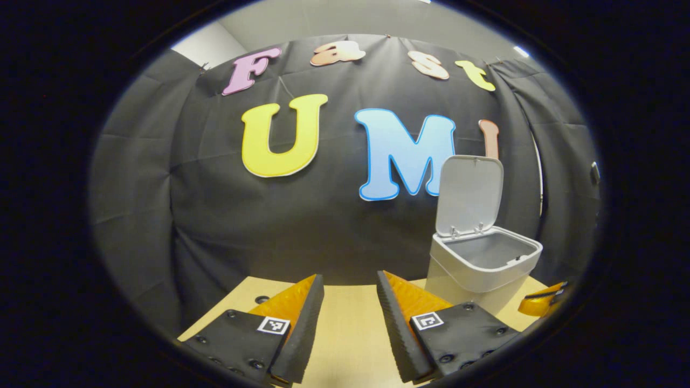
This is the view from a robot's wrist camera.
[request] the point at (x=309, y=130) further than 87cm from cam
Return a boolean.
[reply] false
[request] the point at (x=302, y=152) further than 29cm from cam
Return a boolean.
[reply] true
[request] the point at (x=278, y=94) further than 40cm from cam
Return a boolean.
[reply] true
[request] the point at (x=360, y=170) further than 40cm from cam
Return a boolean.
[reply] true
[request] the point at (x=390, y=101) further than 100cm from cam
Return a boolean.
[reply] false
